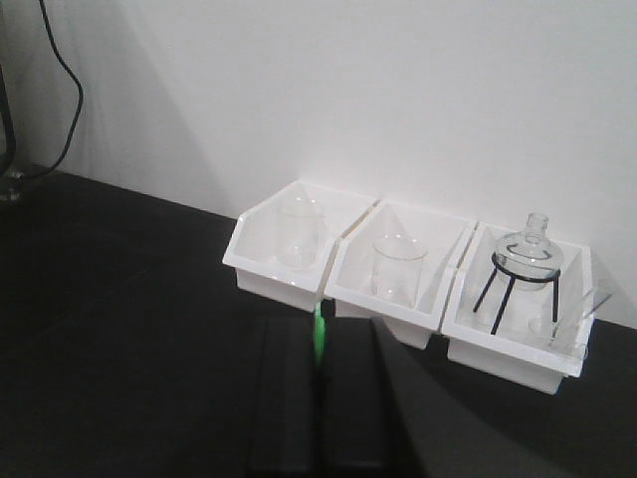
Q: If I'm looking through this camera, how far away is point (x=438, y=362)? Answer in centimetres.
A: 62.1 centimetres
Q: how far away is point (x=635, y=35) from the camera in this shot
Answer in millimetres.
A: 602 millimetres
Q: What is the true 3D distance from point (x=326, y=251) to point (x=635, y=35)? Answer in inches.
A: 18.2 inches
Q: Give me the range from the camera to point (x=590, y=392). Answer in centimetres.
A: 59.5 centimetres
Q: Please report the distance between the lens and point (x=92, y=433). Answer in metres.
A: 0.495 metres
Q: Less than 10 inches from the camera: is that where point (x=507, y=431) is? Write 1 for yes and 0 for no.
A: 0
